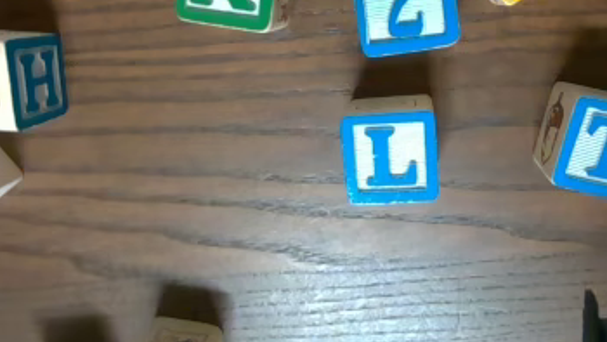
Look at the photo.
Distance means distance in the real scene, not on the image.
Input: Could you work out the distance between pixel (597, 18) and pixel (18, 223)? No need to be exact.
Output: Approximately 24 centimeters
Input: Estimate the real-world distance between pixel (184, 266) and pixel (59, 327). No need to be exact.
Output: Approximately 7 centimeters
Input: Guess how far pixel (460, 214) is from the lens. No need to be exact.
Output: Approximately 21 centimeters
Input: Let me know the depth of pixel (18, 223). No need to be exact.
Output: Approximately 25 centimeters
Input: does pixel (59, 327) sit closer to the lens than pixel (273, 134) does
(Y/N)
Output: N
